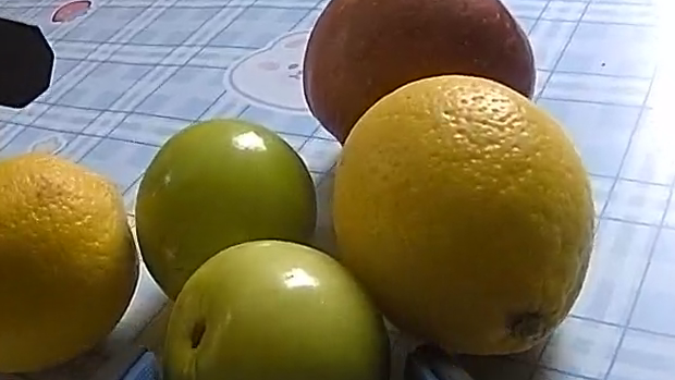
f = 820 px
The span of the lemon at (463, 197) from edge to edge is 6 centimeters.
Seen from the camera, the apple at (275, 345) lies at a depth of 13 centimeters.
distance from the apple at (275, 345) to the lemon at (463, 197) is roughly 5 centimeters
